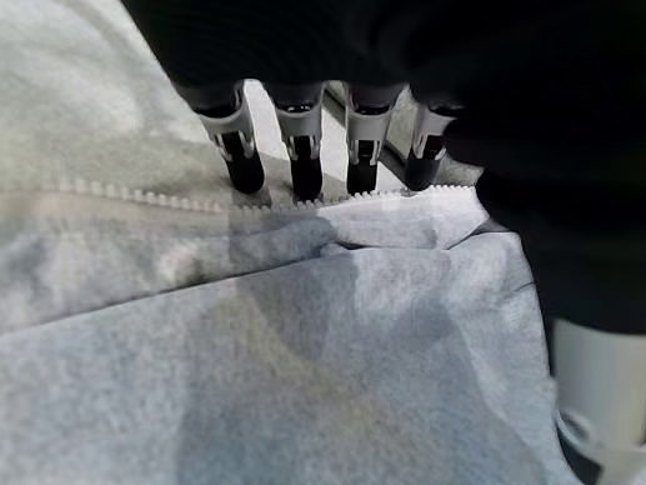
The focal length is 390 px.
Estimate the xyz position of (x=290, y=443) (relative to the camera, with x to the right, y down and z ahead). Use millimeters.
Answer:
(-10, 64, 121)

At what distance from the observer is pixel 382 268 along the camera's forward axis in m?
0.149

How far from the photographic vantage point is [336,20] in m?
0.064

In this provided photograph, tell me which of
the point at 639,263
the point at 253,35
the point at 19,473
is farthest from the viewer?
the point at 19,473

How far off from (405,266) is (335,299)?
0.030m

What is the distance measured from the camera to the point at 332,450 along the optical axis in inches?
4.76

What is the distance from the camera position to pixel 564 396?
0.080 metres

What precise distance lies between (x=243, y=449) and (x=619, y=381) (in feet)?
0.336

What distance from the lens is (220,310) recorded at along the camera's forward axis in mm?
140

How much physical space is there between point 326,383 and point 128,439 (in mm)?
62

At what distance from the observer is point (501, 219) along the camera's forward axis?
67 millimetres

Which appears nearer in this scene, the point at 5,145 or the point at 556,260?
the point at 556,260

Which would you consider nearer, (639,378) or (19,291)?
(639,378)

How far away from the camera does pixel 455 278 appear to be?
154mm

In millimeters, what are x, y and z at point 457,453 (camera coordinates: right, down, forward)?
(44, 69, 118)

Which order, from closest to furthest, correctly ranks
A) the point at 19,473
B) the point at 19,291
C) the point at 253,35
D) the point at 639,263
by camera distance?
the point at 639,263 → the point at 253,35 → the point at 19,473 → the point at 19,291

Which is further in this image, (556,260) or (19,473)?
(19,473)

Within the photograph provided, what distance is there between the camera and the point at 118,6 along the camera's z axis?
0.175 meters

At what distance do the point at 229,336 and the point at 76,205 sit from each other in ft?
0.222

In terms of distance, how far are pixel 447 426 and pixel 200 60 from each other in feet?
0.413

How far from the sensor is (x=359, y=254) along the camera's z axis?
15.2cm

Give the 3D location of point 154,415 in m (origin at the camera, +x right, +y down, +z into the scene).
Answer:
(-0.051, 0.053, 0.119)
